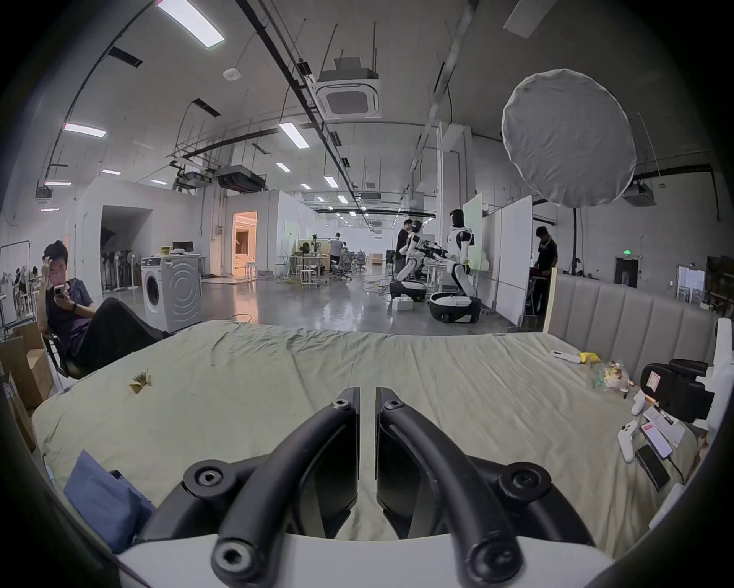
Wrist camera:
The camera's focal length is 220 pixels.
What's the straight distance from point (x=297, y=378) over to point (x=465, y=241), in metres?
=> 2.70 meters
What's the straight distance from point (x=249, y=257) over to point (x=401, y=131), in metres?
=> 6.49 meters
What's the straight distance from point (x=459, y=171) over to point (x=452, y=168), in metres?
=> 0.24 meters
